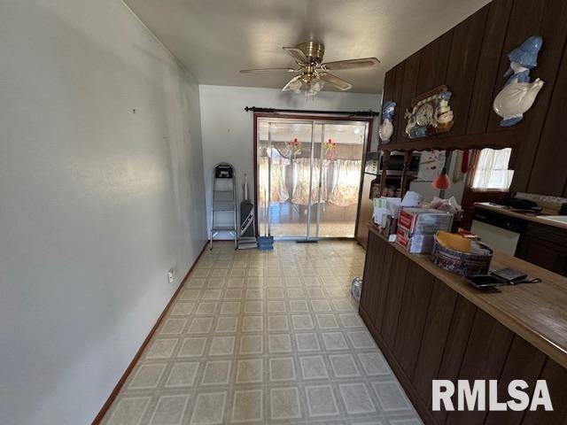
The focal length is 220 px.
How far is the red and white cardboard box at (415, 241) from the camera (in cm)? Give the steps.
Opposite edges: (395, 238), (432, 244)
True size: about 22.8 cm
Size in pixels = sqrt((432 - 395)^2 + (244 - 238)^2) = 37 px
Distance from the camera = focal length * true size / size in pixels = 220 * 22.8 / 37 = 135.6 cm
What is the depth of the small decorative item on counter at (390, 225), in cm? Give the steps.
Opposite edges: (393, 216), (387, 238)
True size: about 16.6 cm
Size in pixels = sqrt((393 - 387)^2 + (238 - 216)^2) = 23 px
Distance from the camera = focal length * true size / size in pixels = 220 * 16.6 / 23 = 158.8 cm
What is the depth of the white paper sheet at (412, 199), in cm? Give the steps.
Opposite edges: (402, 199), (421, 198)
True size: about 13.8 cm
Size in pixels = sqrt((421 - 402)^2 + (199 - 198)^2) = 19 px
Distance from the camera = focal length * true size / size in pixels = 220 * 13.8 / 19 = 159.8 cm
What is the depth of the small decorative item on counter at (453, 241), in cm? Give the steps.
Opposite edges: (435, 236), (471, 246)
True size: about 19.3 cm
Size in pixels = sqrt((471 - 435)^2 + (246 - 236)^2) = 37 px
Distance from the camera = focal length * true size / size in pixels = 220 * 19.3 / 37 = 114.8 cm
